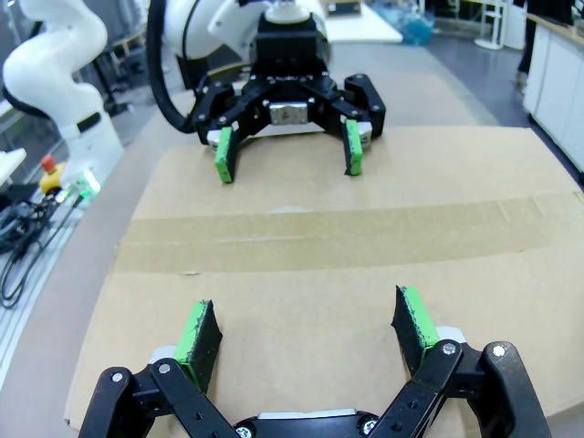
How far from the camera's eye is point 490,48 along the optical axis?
370.7 cm

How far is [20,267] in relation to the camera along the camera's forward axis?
21.23 inches

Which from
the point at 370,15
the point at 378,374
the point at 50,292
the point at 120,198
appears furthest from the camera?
the point at 370,15

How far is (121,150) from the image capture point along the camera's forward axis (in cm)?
63.8

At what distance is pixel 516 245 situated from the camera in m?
0.159

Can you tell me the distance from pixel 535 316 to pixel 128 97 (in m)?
4.001

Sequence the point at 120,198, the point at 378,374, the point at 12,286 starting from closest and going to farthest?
the point at 378,374 → the point at 120,198 → the point at 12,286

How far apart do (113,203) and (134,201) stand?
37 millimetres

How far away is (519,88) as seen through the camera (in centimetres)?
268.4

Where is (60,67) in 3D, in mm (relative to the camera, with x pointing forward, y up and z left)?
(442, 287, 413)

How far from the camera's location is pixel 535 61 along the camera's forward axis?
190.9 centimetres

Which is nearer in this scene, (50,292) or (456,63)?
(50,292)

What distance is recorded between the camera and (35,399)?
0.221 metres

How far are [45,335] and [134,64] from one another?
424.2 centimetres

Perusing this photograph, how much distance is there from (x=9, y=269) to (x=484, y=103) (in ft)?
10.425

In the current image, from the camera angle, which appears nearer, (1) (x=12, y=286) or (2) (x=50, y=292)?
(2) (x=50, y=292)

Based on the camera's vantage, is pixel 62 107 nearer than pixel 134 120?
Yes

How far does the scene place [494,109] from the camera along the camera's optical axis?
7.694ft

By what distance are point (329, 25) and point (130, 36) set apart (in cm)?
374.7

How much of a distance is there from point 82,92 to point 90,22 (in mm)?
146

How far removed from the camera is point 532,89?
2.081 meters

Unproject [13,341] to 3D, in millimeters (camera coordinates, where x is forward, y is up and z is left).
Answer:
(414, -201, 493)

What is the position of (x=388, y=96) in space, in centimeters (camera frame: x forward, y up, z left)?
(55.4, 23.8, -17.4)
